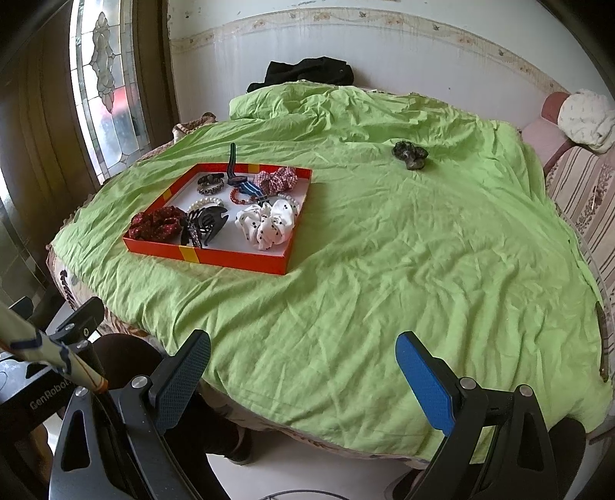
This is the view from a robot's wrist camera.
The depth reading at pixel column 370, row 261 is thirty-one centimetres.
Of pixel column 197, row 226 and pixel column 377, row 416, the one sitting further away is pixel column 197, row 226.
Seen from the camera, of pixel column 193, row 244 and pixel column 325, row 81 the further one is pixel column 325, row 81.
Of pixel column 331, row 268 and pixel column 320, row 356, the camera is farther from pixel column 331, row 268.
